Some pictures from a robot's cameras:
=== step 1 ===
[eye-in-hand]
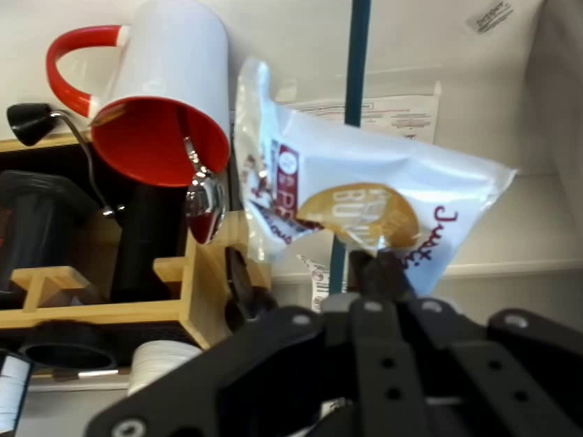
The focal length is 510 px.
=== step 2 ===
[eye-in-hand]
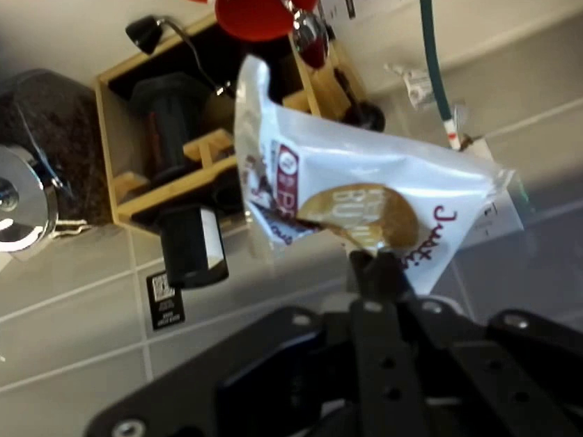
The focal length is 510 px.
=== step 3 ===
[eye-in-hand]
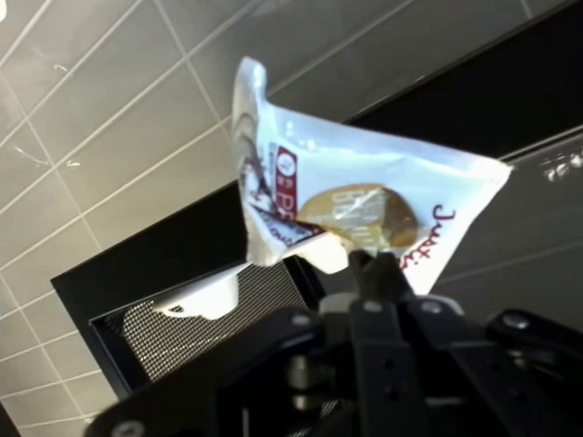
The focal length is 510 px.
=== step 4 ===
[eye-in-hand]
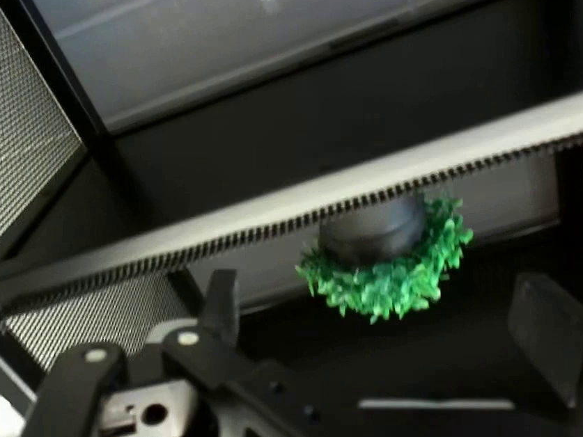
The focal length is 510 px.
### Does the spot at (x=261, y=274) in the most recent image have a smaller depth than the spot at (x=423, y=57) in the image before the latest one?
No.

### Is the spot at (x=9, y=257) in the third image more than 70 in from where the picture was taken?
No.

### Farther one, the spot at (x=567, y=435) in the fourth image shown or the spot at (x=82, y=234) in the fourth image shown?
The spot at (x=82, y=234) in the fourth image shown.

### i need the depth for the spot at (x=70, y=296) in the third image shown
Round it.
18 in.

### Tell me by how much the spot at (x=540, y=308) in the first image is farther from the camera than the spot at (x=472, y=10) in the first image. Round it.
4 in.

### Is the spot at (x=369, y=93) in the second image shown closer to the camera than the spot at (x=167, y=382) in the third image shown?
No.

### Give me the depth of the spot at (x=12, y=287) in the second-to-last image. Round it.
48 in.

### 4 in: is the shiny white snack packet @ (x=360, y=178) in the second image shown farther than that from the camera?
Yes.

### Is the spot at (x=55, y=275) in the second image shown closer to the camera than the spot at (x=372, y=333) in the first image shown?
No.

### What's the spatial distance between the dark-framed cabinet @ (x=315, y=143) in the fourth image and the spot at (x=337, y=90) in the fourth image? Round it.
4 in.

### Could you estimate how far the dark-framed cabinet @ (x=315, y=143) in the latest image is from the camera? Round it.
15 in.

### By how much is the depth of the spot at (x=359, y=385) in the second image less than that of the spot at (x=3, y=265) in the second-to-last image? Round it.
43 in.

